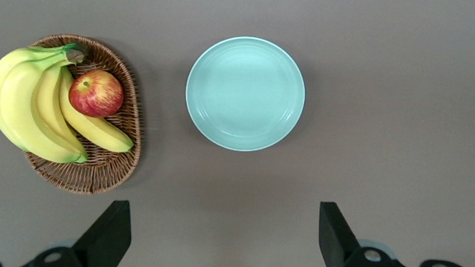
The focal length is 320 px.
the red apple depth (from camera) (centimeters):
47.9
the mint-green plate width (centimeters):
19.7
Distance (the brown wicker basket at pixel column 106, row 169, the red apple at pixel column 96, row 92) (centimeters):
17.5
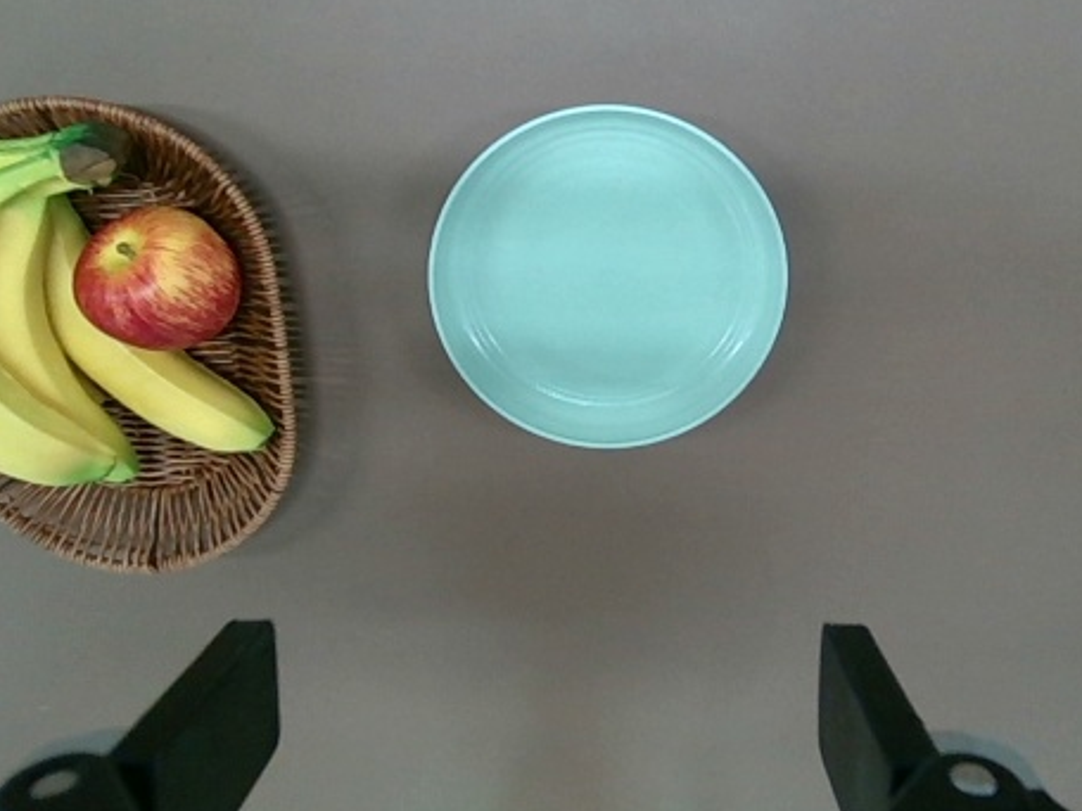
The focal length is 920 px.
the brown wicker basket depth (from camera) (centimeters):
55.9
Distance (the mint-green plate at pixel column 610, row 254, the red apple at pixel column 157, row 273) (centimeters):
23.6
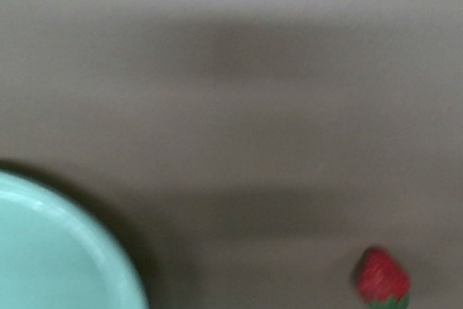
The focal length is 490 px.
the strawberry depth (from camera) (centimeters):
29.6
